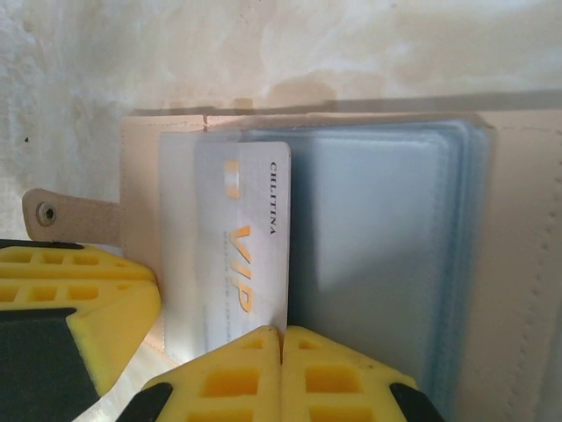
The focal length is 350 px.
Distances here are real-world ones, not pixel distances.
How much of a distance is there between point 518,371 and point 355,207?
48 mm

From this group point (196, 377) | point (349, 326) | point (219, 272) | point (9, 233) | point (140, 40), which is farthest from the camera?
point (9, 233)

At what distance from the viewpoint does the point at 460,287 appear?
76 mm

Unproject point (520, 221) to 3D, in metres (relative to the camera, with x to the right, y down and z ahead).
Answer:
(0.048, 0.001, 0.068)

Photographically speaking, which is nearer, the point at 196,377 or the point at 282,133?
the point at 196,377

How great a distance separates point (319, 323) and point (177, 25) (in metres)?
0.12

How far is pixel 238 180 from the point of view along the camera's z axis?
0.10 meters

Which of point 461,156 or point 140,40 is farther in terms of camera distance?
point 140,40

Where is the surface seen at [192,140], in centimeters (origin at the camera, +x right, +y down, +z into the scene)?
(-3.1, -2.6, 12.2)

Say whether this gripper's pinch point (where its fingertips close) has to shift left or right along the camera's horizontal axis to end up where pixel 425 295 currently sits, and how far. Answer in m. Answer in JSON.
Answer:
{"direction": "right", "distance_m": 0.031}

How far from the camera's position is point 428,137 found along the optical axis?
0.240ft

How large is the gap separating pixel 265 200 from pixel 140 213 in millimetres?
81

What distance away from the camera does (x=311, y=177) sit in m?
0.09

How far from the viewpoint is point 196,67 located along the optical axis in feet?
0.41

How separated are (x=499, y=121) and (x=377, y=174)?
0.085 feet

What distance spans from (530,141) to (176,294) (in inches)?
4.83

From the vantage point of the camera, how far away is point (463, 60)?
0.07 metres

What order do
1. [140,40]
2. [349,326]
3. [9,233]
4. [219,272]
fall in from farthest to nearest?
[9,233]
[140,40]
[219,272]
[349,326]

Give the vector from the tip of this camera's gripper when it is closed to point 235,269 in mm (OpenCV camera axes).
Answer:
(-15, -18, 14)

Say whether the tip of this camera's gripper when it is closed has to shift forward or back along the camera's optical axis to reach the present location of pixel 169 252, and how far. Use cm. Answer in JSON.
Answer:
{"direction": "forward", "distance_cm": 4.4}

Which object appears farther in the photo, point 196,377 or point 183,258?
point 183,258

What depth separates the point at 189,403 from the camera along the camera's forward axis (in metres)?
0.06

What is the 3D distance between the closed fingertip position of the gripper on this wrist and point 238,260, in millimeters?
28

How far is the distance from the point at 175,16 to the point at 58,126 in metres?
0.13

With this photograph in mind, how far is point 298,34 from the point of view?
97 mm

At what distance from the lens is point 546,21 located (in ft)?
0.21

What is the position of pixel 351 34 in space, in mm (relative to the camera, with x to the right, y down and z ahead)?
(18, -45, 87)
